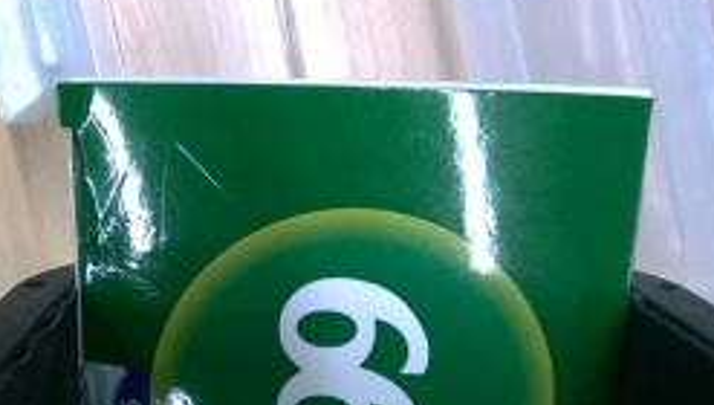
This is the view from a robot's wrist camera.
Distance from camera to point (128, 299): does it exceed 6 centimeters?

Yes.

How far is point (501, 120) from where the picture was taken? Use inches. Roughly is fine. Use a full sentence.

The camera is separated from point (501, 120) by 3 inches.

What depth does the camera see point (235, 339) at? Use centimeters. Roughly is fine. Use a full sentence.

The camera sees point (235, 339) at a depth of 8 centimeters.

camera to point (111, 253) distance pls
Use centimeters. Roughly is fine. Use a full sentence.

Point (111, 253) has a depth from the camera of 8 centimeters.

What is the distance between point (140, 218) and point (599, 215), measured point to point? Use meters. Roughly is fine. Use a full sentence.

Point (140, 218) and point (599, 215) sit about 0.06 meters from each other.

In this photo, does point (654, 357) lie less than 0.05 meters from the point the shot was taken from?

No.

